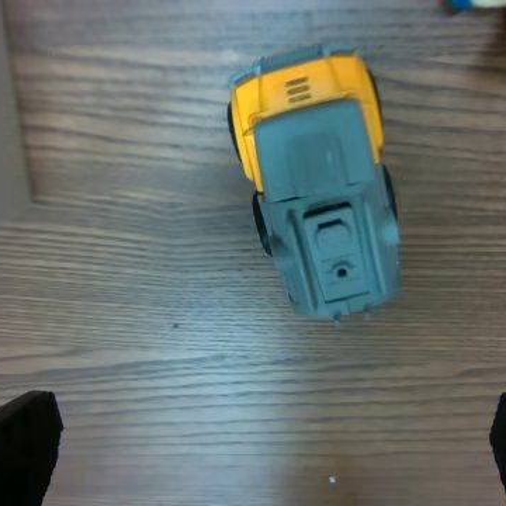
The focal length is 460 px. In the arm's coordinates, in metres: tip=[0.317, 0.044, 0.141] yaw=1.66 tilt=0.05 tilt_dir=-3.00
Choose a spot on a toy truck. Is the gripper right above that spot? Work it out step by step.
Toy truck: at (305, 117)
Going straight down, the gripper lands at: (270, 259)
Error right in the image ≈ 0.012 m
Error up in the image ≈ 0.052 m
Image right, in the arm's axes = (cos(yaw), sin(yaw)) = (cos(1.66), sin(1.66)) = (-0.089, 0.996)
Image up, in the arm's axes = (-sin(yaw), cos(yaw)) = (-0.996, -0.089)
Move = error right * image right + error up * image up = 0.012 * (-0.089, 0.996) + 0.052 * (-0.996, -0.089) = (-0.053, 0.007) m
Goal = tip + move = (0.317, 0.044) + (-0.053, 0.007) = (0.264, 0.051) m
Length of the move = sqrt((-0.053)^2 + 0.007^2) = 0.053 m
Lined up (within 0.02 m)? 0.053 >= 0.02, so no
